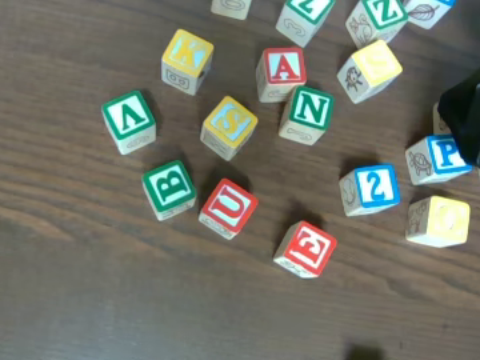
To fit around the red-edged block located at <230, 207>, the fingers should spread 3.0 cm.
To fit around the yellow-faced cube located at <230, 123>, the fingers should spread 3.2 cm.
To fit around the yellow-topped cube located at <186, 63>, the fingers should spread 3.4 cm.
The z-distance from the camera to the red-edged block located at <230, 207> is 30.1 cm.
